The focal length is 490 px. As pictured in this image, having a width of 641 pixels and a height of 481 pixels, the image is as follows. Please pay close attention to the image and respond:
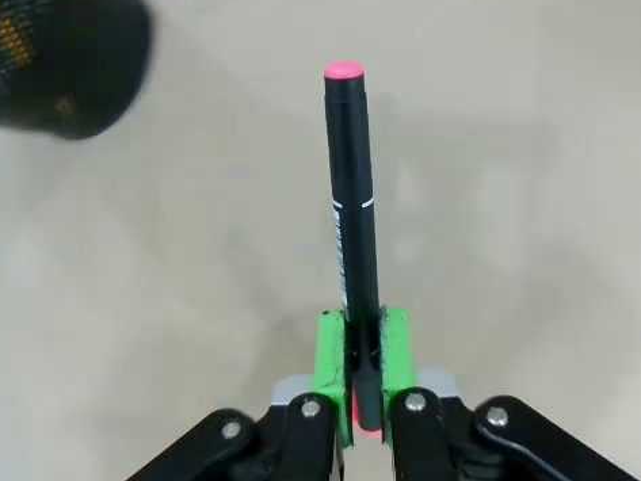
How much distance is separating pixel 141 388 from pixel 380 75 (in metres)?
0.17

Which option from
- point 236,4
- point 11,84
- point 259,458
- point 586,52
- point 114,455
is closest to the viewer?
point 259,458

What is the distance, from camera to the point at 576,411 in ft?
0.60

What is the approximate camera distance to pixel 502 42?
0.562 ft

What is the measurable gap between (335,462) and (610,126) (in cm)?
16.3

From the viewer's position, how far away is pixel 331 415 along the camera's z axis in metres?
0.10

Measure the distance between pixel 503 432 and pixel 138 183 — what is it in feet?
0.57

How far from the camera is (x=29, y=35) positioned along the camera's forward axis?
125mm

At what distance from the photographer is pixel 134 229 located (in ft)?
0.67

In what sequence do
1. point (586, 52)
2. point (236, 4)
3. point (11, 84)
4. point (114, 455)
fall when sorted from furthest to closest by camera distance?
point (114, 455)
point (236, 4)
point (586, 52)
point (11, 84)

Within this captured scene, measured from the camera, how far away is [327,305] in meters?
0.19

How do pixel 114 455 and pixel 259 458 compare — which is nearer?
pixel 259 458

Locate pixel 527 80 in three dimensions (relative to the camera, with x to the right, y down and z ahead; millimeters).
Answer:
(79, -62, 171)

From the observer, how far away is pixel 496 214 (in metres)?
0.18

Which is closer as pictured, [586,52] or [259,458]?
[259,458]

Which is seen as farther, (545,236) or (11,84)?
(545,236)

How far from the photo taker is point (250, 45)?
0.19m

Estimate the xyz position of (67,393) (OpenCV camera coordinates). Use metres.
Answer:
(-0.131, 0.078, 0.222)

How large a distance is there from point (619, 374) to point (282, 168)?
167mm

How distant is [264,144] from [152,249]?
0.07 meters

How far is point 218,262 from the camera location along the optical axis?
0.20 metres

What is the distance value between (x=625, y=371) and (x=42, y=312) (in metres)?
0.27

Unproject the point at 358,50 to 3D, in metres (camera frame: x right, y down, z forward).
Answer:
(0.014, -0.074, 0.181)
